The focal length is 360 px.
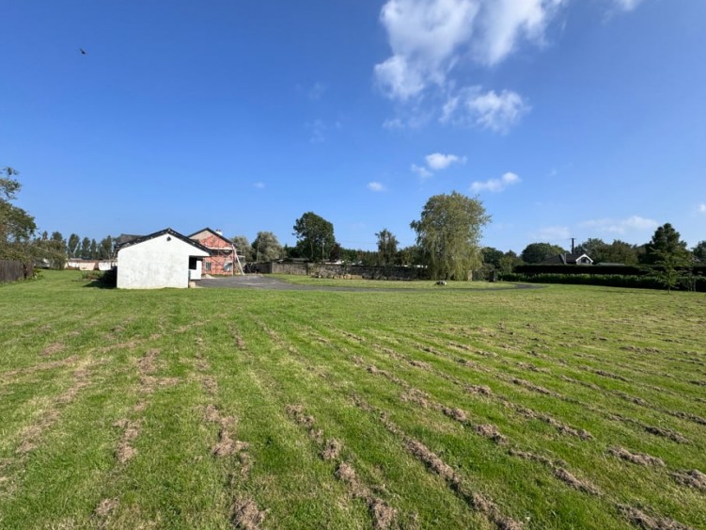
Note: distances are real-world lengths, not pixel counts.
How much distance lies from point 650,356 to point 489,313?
631cm

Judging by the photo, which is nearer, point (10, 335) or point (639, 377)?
point (639, 377)

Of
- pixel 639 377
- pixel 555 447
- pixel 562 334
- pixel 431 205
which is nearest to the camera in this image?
pixel 555 447

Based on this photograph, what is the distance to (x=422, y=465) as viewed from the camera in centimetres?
304

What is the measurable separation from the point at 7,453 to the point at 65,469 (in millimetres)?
745

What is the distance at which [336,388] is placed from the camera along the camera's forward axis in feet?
16.3

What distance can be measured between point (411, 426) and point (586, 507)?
5.39 feet

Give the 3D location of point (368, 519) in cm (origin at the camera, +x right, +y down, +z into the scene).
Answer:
(11, 168, 239)

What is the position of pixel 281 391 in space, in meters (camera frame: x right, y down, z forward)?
(-0.94, 1.67, 4.83)

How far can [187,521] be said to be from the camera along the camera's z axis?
2.36 meters

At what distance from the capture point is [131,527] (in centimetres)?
229

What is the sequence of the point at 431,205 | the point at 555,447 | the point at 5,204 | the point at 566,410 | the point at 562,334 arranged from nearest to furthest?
the point at 555,447, the point at 566,410, the point at 562,334, the point at 5,204, the point at 431,205

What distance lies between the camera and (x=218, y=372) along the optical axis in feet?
18.4

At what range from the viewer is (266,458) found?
3.13 metres

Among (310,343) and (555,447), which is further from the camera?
(310,343)

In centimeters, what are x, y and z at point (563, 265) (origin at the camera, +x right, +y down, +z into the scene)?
(2588, 17, 4404)

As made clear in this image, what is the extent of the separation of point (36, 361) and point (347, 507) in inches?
246

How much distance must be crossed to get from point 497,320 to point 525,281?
35.4 meters

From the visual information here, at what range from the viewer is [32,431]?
3.60m

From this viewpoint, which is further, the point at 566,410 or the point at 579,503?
the point at 566,410

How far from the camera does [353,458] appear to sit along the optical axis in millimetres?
3146

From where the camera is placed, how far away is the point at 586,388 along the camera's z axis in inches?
199

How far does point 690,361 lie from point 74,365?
10.8 metres
